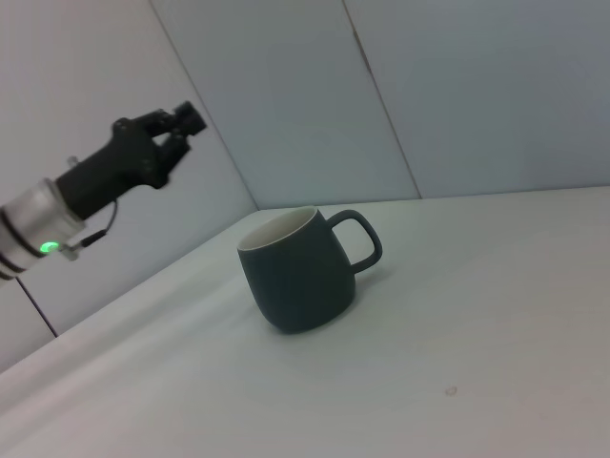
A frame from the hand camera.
Question: Which is the more faraway one, the spot at (419, 218) or the spot at (131, 226)?
Answer: spot at (131, 226)

Question: What is the distance between the camera and the spot at (57, 295), in millimeters? Leave out the unit.
Answer: 804

Question: What's the camera's distance to the spot at (125, 206), in millimeters? Leave out the unit.
Answer: 851

Question: Is the spot at (256, 312) nearer the camera than the spot at (558, 42), or is it the reverse?
Answer: spot at (558, 42)

